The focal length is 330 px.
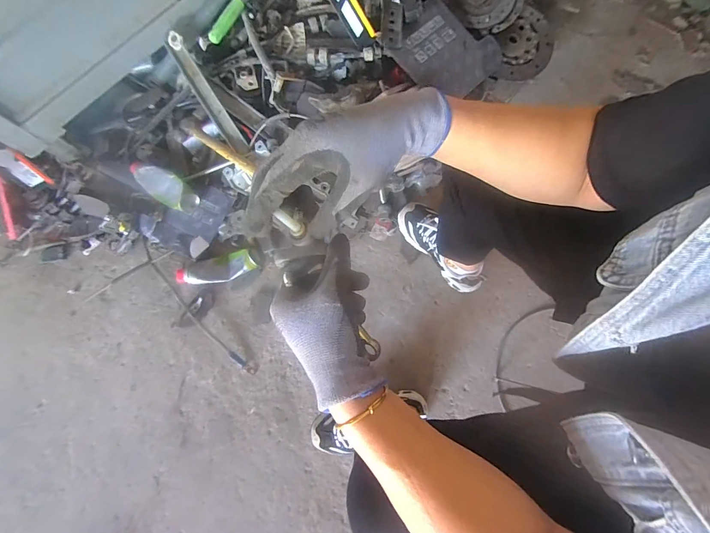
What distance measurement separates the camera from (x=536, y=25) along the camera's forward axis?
89.8 centimetres

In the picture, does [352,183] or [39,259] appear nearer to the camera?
[352,183]

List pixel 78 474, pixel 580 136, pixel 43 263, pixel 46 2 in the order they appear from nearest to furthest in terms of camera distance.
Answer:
pixel 580 136 < pixel 46 2 < pixel 78 474 < pixel 43 263

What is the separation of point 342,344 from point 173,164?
80.5 centimetres

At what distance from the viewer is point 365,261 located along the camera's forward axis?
2.808ft

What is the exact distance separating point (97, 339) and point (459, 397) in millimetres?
896

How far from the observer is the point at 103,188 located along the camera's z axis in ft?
2.713

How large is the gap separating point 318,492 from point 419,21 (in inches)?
43.56

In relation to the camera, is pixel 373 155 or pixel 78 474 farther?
pixel 78 474

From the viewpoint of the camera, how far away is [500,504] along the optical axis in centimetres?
24.6

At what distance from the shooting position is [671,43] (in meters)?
0.974

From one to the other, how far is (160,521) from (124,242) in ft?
2.123

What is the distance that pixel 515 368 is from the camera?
0.785 metres

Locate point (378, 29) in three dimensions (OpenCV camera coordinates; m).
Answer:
(0.056, -0.558, 0.770)

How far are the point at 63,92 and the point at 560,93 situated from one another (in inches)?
51.31

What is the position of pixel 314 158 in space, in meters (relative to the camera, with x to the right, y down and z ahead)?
(-0.030, -0.081, 0.246)

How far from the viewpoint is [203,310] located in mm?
812

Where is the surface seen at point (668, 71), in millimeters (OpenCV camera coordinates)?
(932, -581, 973)

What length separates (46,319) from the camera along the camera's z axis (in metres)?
0.811

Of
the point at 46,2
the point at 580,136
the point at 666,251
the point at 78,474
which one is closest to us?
the point at 666,251

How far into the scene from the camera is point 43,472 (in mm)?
736

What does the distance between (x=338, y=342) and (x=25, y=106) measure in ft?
3.063

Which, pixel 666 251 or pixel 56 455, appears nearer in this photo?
pixel 666 251
